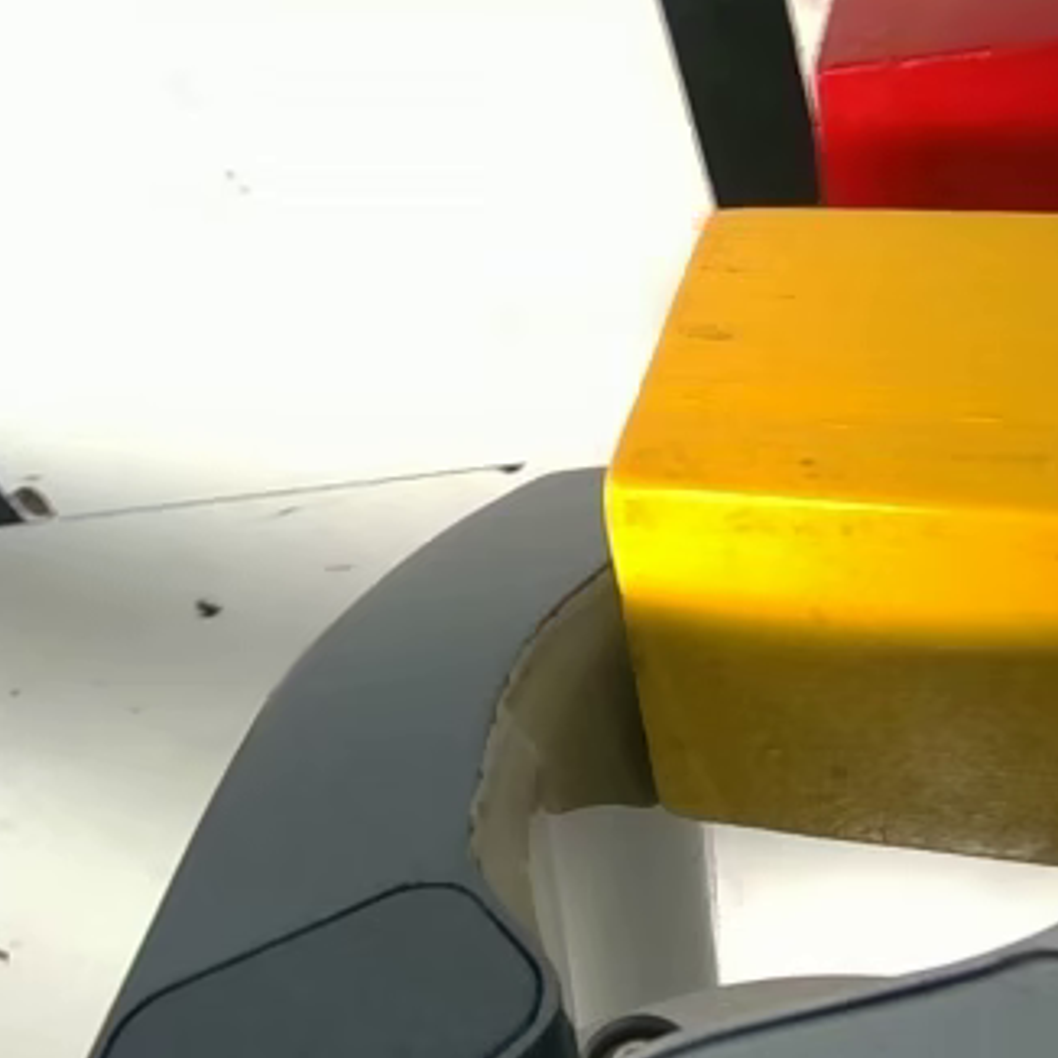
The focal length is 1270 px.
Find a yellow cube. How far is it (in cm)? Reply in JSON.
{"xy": [903, 488], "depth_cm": 8.6}
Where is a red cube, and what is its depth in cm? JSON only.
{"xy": [997, 73], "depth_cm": 13.7}
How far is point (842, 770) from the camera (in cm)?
10.2
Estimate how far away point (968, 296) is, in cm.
10.0
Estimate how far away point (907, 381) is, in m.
0.09
